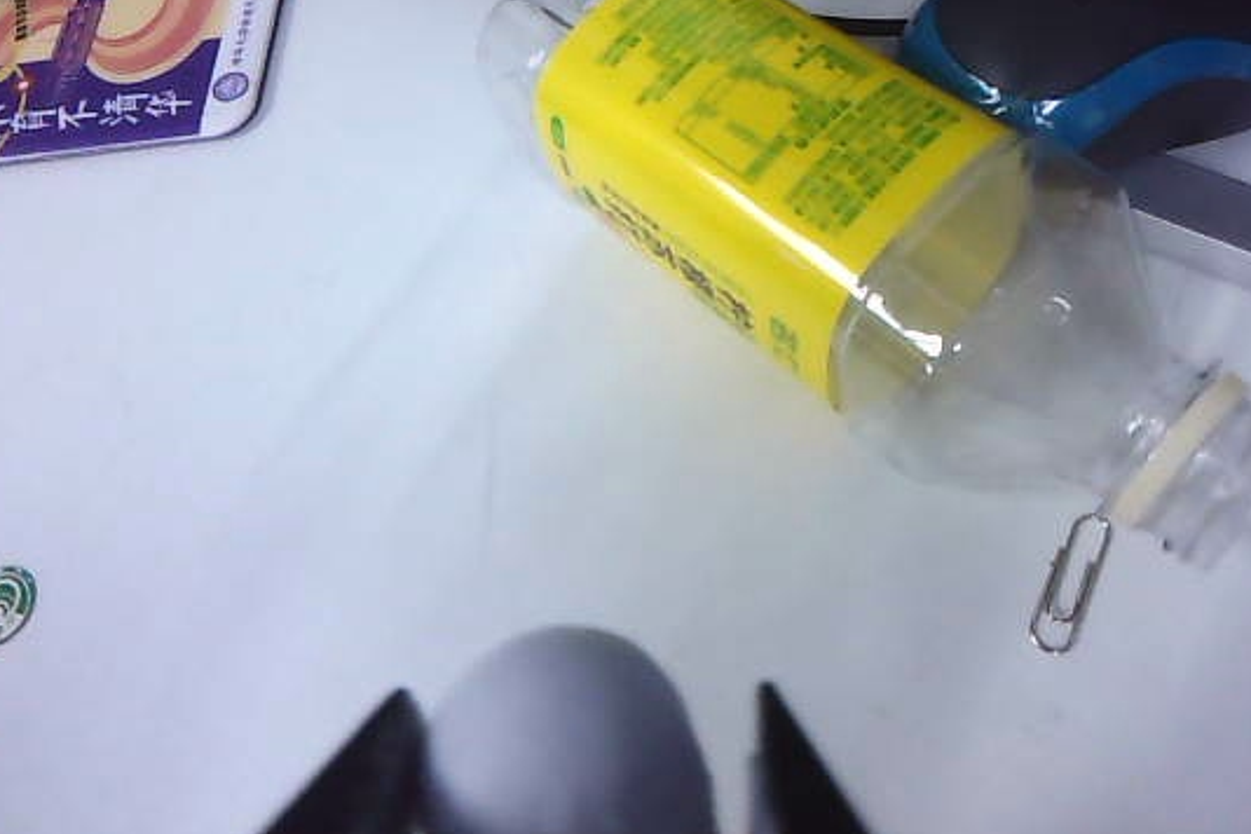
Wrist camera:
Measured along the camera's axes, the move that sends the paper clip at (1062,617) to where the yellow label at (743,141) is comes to 6 centimeters to the left, 9 centimeters up and 0 centimeters back.
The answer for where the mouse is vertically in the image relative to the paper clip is up.
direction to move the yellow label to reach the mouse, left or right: right
